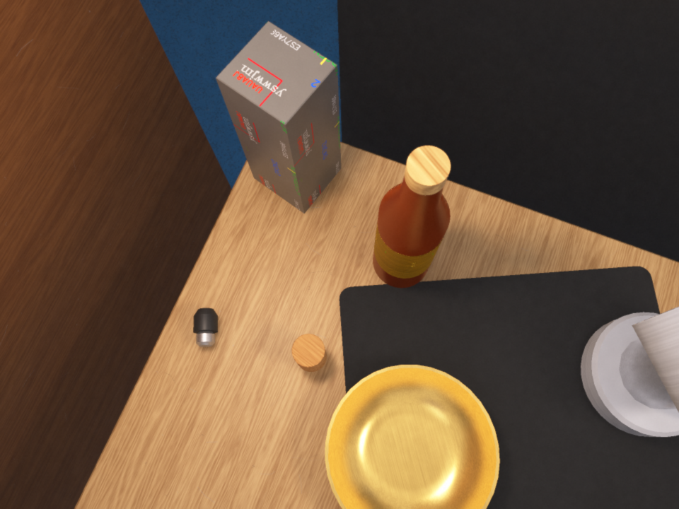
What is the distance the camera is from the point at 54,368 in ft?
2.216

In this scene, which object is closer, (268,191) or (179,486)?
(179,486)

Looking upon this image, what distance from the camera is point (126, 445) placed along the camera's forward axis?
572mm

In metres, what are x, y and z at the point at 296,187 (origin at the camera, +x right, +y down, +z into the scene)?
(-0.042, -0.066, 0.575)

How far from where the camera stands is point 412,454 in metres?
0.559

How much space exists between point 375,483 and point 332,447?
0.188 ft

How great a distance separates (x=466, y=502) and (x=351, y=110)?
73.3 cm

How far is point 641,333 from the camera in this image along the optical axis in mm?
466

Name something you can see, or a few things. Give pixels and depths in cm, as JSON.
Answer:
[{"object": "cylinder", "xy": [309, 352], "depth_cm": 54.9}, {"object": "box", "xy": [285, 114], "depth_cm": 45.6}]

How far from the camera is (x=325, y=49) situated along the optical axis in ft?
5.792

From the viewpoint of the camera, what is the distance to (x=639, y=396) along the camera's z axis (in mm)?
530

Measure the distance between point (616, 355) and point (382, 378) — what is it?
22.2cm

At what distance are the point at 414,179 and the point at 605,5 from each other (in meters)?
0.412

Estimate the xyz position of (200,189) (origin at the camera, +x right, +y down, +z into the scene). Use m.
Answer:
(-0.212, -0.100, 0.891)

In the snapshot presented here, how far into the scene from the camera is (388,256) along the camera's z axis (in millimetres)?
527

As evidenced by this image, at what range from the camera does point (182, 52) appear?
5.811ft

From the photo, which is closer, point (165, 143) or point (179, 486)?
point (179, 486)

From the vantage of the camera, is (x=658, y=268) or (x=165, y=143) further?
(x=165, y=143)
